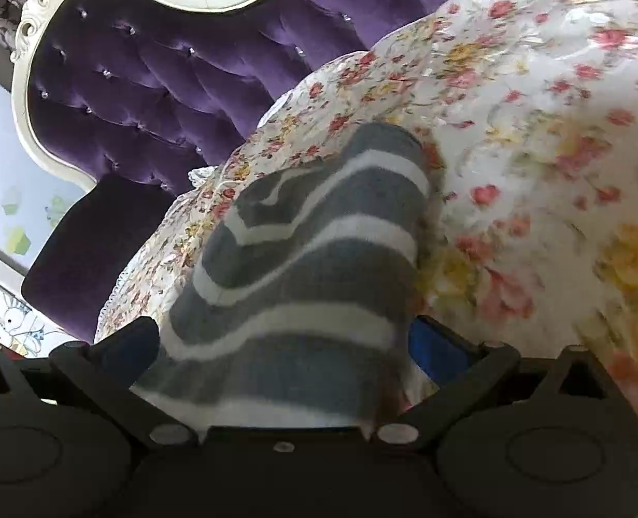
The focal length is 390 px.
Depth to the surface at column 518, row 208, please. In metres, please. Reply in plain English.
0.145m from the camera.
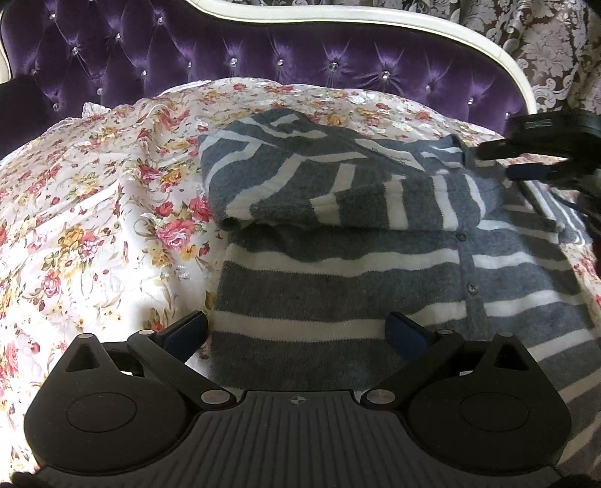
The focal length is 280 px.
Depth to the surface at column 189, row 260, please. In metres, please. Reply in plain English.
0.160m from the camera.
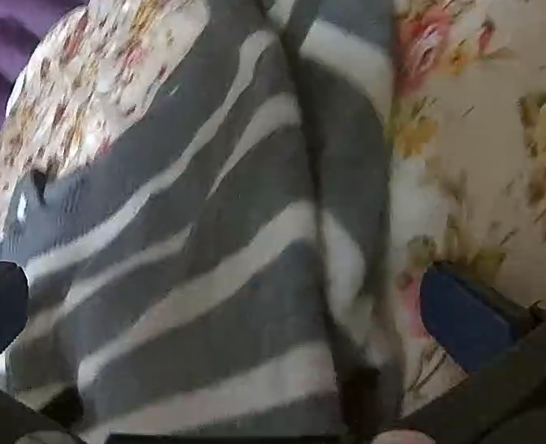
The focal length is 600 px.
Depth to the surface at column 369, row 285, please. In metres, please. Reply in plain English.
0.161m from the camera.
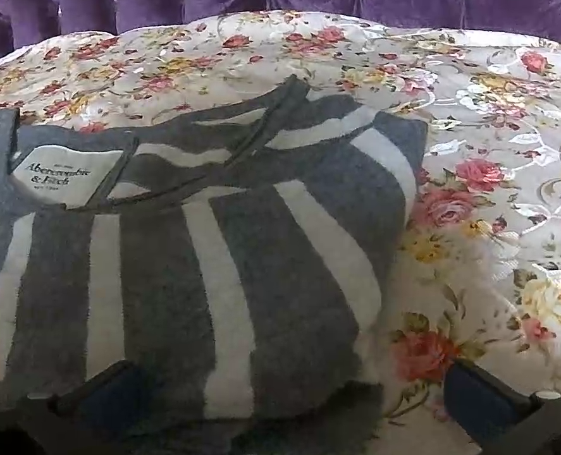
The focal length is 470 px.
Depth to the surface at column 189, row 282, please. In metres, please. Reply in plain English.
0.165m from the camera.
